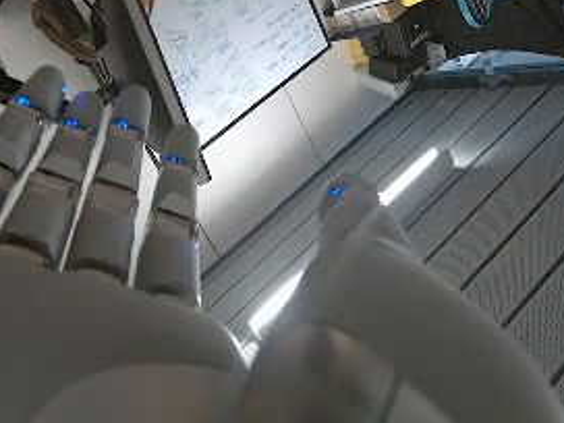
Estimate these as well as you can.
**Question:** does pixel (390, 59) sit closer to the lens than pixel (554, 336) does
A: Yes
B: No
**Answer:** B

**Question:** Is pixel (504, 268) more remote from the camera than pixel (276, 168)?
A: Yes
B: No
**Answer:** B

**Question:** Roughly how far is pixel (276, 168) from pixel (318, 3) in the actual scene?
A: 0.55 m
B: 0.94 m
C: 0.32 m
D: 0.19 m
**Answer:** B

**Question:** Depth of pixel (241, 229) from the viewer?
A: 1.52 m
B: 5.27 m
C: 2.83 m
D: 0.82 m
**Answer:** C

